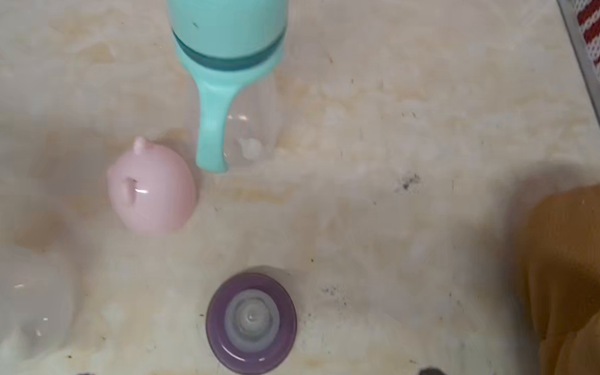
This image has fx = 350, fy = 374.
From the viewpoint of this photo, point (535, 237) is 294 millimeters away.
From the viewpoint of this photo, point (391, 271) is 305 millimeters away.
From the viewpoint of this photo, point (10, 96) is 314 millimeters away.
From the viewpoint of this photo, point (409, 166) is 350 millimeters away.
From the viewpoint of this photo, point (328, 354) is 271 millimeters away.
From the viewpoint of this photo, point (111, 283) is 260 millimeters away.
